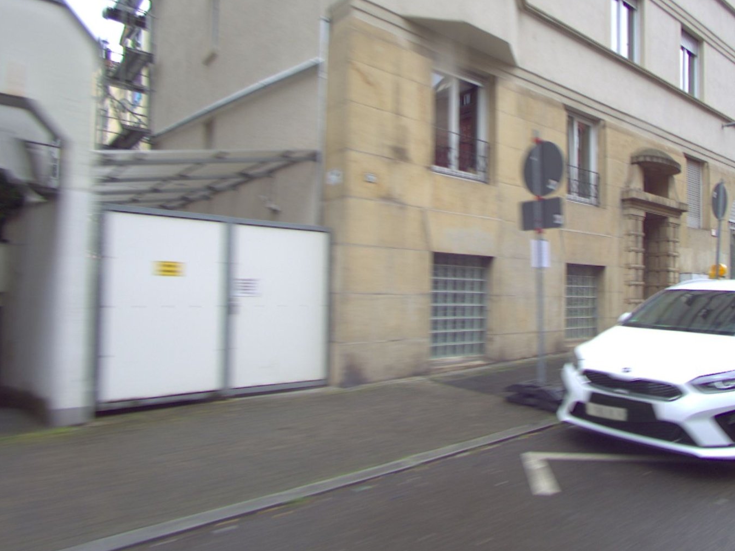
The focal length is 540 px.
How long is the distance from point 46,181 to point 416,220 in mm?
4398

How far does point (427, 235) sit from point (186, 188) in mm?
4680

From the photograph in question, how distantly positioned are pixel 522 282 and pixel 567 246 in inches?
56.8

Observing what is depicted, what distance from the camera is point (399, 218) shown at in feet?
24.9

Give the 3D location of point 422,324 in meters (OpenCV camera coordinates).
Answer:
(0.80, 0.68, 7.80)

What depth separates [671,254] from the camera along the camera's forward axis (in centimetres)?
1193

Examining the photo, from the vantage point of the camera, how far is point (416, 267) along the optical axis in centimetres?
778

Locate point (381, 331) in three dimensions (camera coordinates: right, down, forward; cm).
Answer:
(21, 73, 740)

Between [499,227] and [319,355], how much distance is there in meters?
3.66

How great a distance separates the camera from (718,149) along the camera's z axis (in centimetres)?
1389

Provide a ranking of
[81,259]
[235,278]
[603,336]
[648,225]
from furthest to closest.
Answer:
[648,225]
[235,278]
[81,259]
[603,336]

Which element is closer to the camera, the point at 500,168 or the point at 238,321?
the point at 238,321

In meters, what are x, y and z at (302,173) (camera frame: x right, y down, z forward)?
(-0.96, -1.48, 8.36)

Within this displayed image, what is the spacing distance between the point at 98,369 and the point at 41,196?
5.67 feet

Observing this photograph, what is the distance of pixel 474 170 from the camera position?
8925mm

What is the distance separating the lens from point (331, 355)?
7282mm

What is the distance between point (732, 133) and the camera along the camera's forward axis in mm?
14477

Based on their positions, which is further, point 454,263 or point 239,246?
point 454,263

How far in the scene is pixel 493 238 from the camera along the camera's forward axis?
8.72 meters

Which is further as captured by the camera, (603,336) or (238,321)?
(238,321)

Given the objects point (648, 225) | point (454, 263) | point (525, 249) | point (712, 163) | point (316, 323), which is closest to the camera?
point (316, 323)

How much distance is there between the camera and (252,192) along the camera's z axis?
387 inches

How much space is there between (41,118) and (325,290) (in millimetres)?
3490
